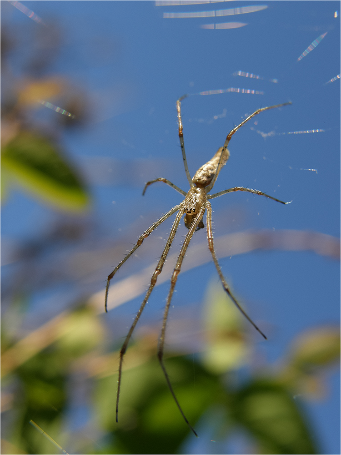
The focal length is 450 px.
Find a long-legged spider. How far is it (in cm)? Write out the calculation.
Location: (192, 223)
Opposite edges: (116, 419), (255, 111)
Size in pixels = sqrt((255 - 116)^2 + (419 - 111)^2) = 338 px
Actual size: about 4.5 cm
Depth = focal length * actual size / size in pixels = 450 * 4.5 / 338 = 6.0 cm
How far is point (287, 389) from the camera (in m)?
0.04
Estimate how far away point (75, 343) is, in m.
0.05
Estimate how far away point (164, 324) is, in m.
0.05
